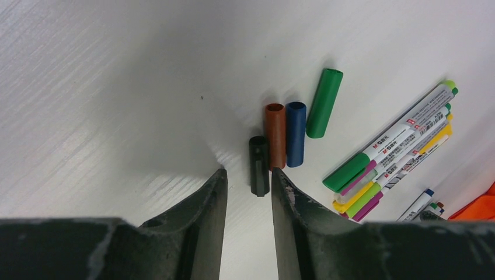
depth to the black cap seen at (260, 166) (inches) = 5.8
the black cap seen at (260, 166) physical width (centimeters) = 1.1
